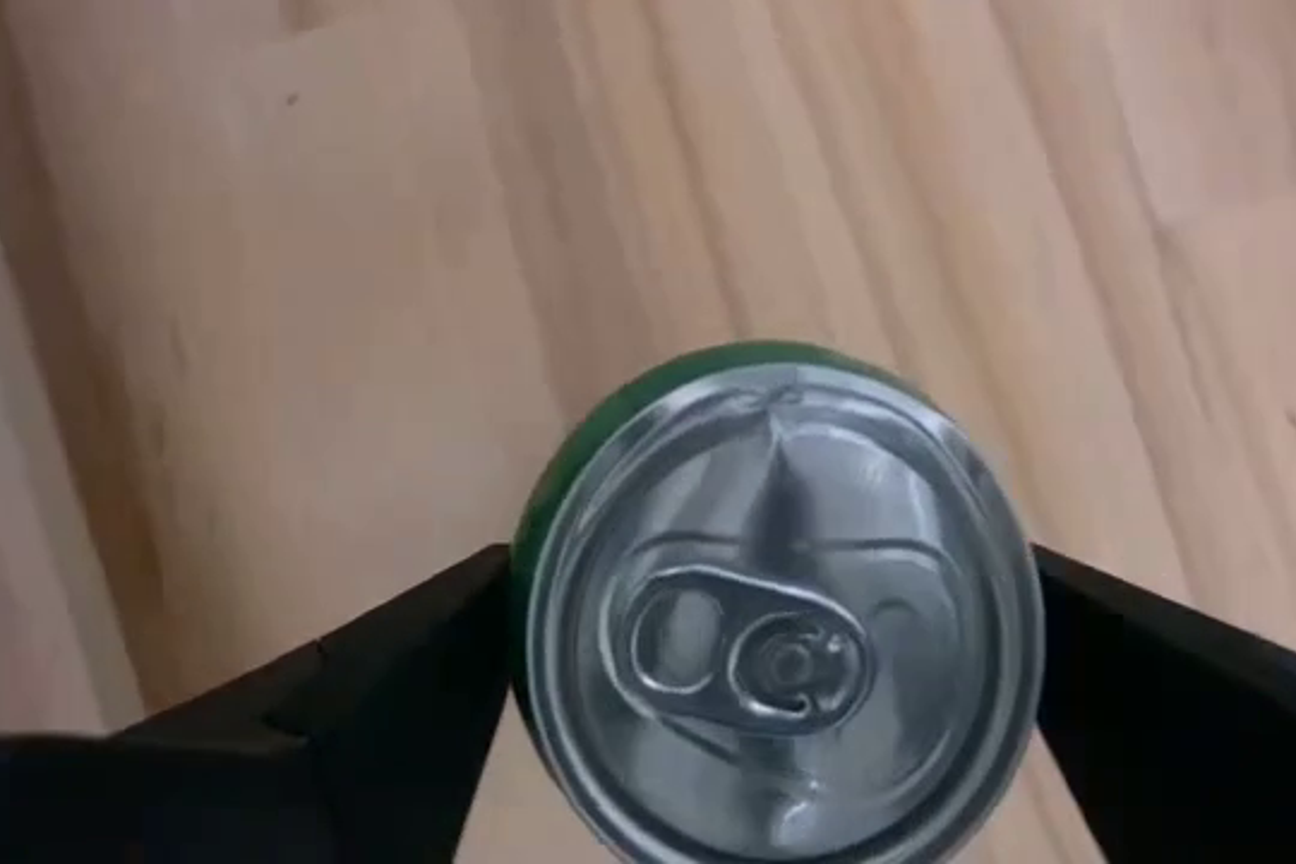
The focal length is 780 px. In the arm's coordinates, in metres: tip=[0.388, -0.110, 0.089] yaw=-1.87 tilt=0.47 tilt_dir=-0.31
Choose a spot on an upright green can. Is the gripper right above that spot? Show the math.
Upright green can: pixel (778, 630)
Spot straight below the gripper: (771, 568)
Gap right in the image: about -0.002 m
Gap up in the image: about -0.005 m
Image right, in the arm's axes = (cos(yaw), sin(yaw)) = (cos(-1.87), sin(-1.87)) = (-0.295, -0.956)
Image up, in the arm's axes = (-sin(yaw), cos(yaw)) = (0.956, -0.295)
Move = gap right * image right + gap up * image up = -0.002 * (-0.295, -0.956) + (-0.005) * (0.956, -0.295) = (-0.004, 0.003) m
Goal = tip + move = (0.388, -0.110) + (-0.004, 0.003) = (0.384, -0.107) m
Distance to move = sqrt((-0.004)^2 + 0.003^2) = 0.005 m
Lined up (within 0.02 m)? 0.005 < 0.02, so yes
